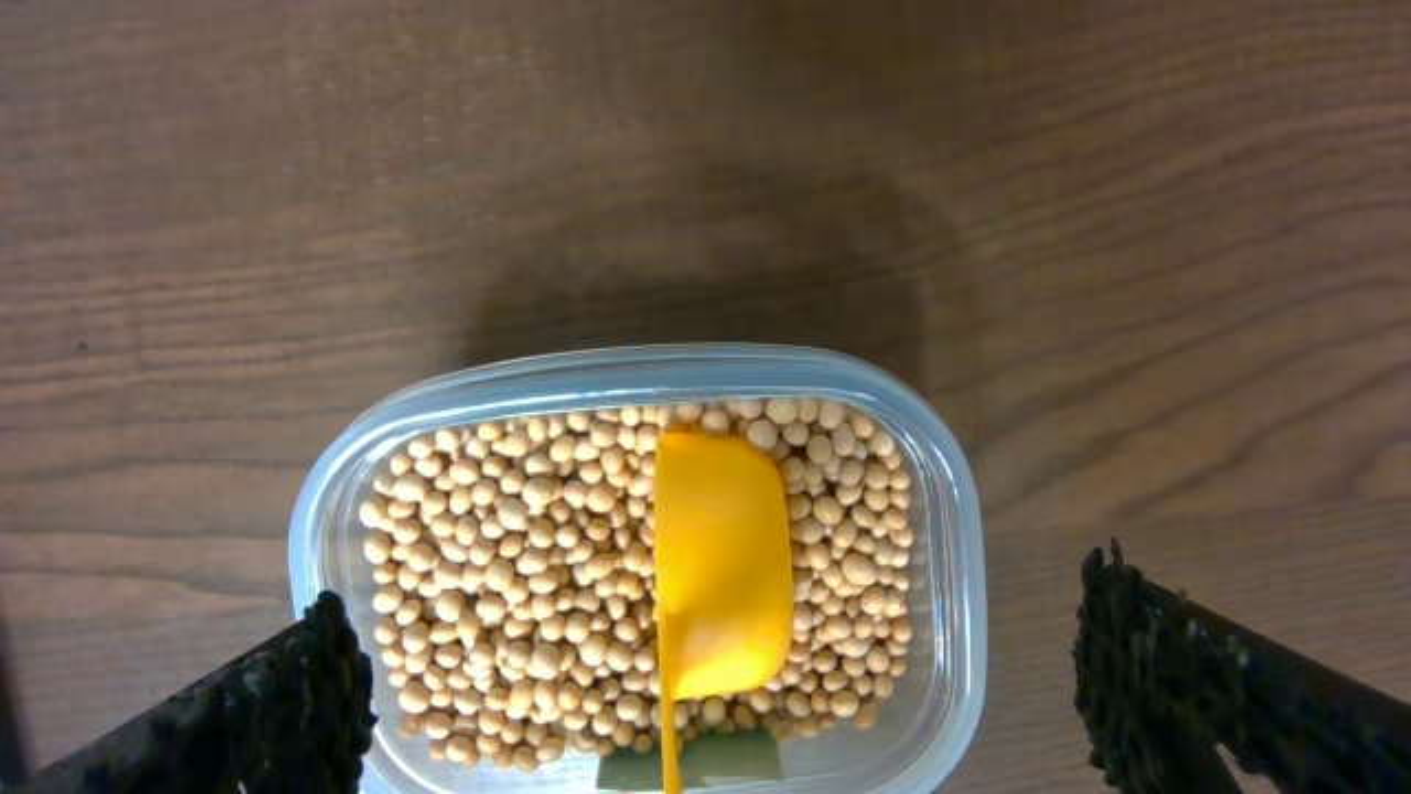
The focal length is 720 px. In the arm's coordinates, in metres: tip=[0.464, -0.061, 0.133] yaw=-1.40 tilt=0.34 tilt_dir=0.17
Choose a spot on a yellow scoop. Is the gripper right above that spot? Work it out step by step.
Yellow scoop: at (722, 517)
Spot straight below the gripper: (699, 519)
Offset right in the image ≈ 0.005 m
Offset up in the image ≈ 0.000 m
Image right, in the arm's axes = (cos(yaw), sin(yaw)) = (cos(-1.40), sin(-1.40)) = (0.170, -0.985)
Image up, in the arm's axes = (-sin(yaw), cos(yaw)) = (0.985, 0.170)
Move = offset right * image right + offset up * image up = 0.005 * (0.170, -0.985) + 0.000 * (0.985, 0.170) = (0.001, -0.005) m
New position = tip + move = (0.464, -0.061) + (0.001, -0.005) = (0.465, -0.066) m
Length of the move = sqrt(0.001^2 + (-0.005)^2) = 0.005 m
Lined up (within 0.02 m)? 0.005 < 0.02, so yes
